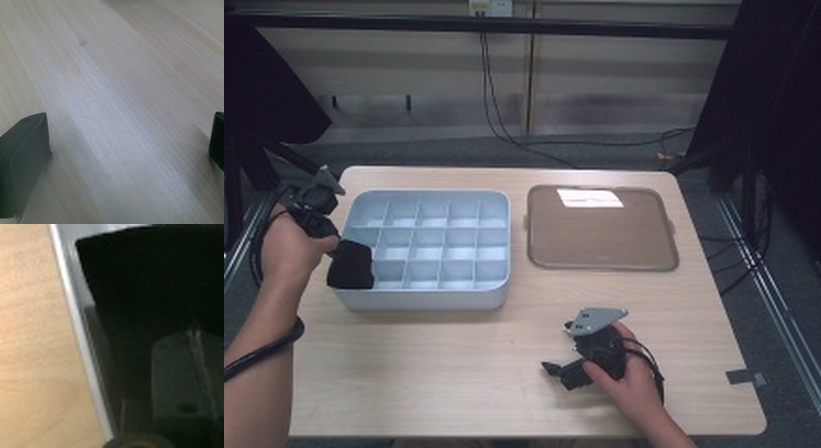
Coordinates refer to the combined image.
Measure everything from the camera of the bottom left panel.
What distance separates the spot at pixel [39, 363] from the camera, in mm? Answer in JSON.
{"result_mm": 221}
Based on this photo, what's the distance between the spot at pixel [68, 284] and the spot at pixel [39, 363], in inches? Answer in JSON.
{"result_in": 4.4}
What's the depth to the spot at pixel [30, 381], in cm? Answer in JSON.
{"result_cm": 22.1}
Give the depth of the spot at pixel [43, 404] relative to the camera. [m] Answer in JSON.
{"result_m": 0.221}
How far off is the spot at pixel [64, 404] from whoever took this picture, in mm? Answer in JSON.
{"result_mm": 220}
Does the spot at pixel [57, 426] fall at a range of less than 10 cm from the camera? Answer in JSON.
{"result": false}
